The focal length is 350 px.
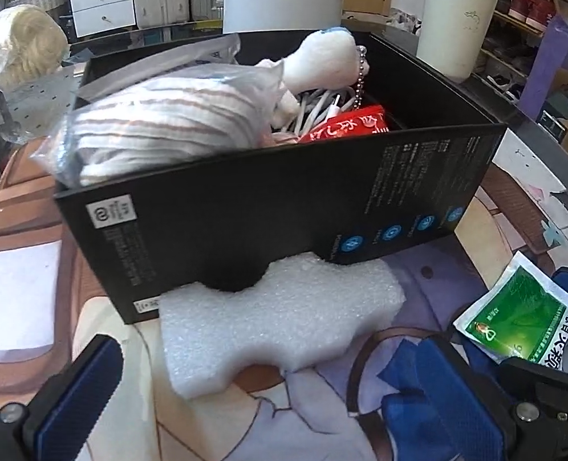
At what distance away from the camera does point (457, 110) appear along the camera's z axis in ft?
0.50

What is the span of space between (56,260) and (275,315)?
0.387 feet

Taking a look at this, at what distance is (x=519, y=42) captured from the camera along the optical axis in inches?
46.49

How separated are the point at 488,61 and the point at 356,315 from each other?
1854 millimetres

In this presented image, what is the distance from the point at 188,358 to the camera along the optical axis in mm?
107

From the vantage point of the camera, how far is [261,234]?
4.75 inches

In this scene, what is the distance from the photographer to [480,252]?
0.18 m

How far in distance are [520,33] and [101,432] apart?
6.199 feet

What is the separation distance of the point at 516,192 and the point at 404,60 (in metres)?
0.13

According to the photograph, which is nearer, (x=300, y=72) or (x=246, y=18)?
(x=300, y=72)

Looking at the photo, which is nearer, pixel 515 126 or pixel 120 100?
pixel 120 100

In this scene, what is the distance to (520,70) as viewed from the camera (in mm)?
1163

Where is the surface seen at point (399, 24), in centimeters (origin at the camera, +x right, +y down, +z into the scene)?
(69.0, -121.1, 173.3)

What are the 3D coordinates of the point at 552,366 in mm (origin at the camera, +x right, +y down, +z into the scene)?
(122, 60, 114)

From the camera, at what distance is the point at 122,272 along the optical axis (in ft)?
0.36

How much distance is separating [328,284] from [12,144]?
0.906ft

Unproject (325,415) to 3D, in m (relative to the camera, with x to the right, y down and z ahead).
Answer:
(0.016, 0.069, 0.117)

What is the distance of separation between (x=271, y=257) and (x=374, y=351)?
0.06 metres

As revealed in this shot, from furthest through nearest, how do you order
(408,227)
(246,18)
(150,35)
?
(150,35) > (246,18) > (408,227)

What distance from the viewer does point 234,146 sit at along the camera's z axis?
0.297 feet

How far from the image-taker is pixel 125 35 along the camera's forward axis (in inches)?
61.73

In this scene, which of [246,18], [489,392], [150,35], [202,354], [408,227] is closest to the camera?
[489,392]

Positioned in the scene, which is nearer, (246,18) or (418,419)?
(418,419)
